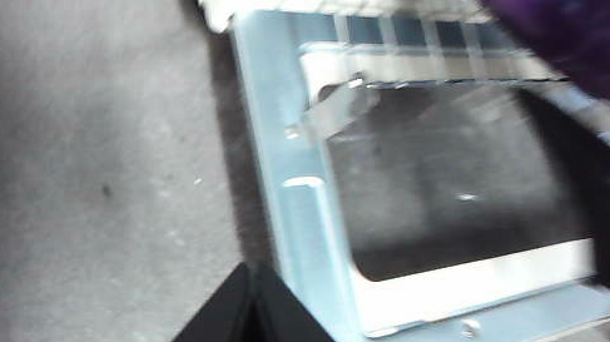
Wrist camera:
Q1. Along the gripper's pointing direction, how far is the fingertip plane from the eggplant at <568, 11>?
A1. 10.0 cm along the approach axis.

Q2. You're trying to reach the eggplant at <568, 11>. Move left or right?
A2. That's right.

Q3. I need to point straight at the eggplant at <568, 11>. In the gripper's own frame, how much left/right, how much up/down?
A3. Move the gripper 11.0 cm to the right and 4.3 cm up.

